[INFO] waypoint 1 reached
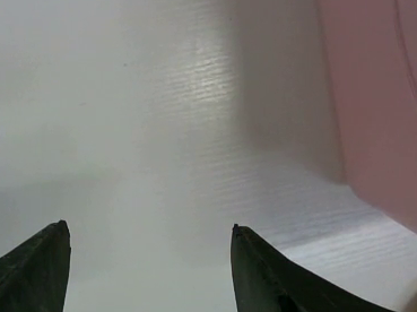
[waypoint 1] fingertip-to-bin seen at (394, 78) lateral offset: right: 10.9 centimeters
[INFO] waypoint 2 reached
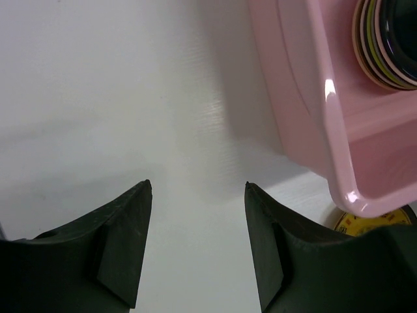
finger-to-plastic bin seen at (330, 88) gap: 11.4 centimeters
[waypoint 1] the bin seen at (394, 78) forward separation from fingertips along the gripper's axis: 8.3 centimeters
